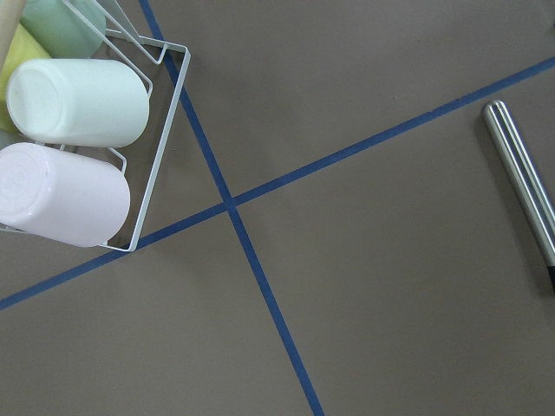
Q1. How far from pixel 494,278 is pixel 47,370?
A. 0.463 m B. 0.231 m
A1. A. 0.463 m

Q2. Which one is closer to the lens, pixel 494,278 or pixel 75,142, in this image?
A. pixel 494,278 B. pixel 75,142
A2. B. pixel 75,142

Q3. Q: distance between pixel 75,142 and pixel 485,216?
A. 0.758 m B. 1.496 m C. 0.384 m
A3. C. 0.384 m

